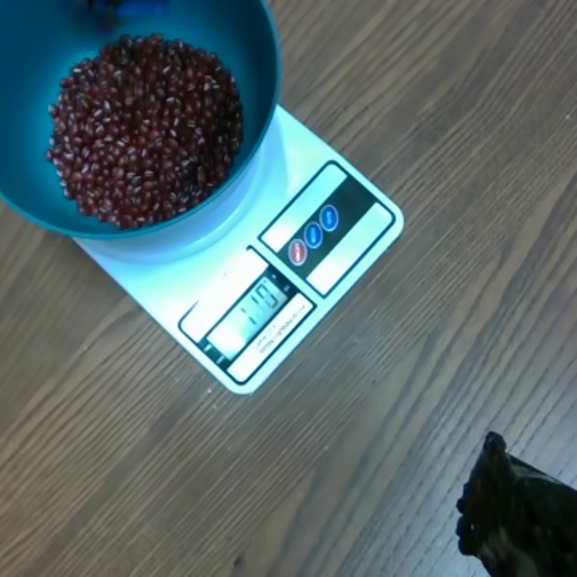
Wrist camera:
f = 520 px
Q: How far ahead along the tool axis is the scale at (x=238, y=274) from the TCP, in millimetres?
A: approx. 222 mm
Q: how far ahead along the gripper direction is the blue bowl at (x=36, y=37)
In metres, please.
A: approx. 0.264 m
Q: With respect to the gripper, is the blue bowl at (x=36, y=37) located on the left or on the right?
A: left
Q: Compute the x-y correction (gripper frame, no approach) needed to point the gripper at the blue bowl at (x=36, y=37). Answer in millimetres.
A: 112 mm left; 72 mm up
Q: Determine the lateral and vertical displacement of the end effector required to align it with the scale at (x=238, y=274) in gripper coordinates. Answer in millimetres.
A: 6 mm right; 61 mm down
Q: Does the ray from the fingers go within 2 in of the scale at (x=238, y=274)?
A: no
